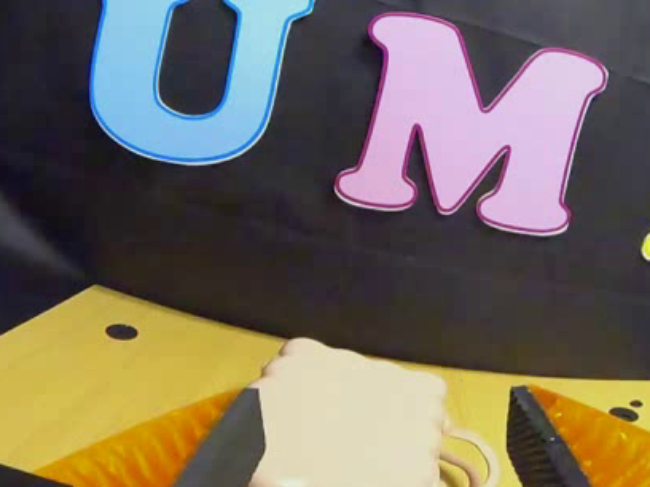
- Tell me the distance between the spot at pixel x=244, y=5 and the spot at pixel x=510, y=2. Use millimeters.
- 373 millimetres
- Tell me the distance between the spot at pixel x=40, y=187 and the spot at pixel x=486, y=306. Use millimeters.
- 760 millimetres
- Tell me the distance between the spot at pixel x=614, y=463 and the spot at pixel x=620, y=158. Use millimeters.
- 693 millimetres
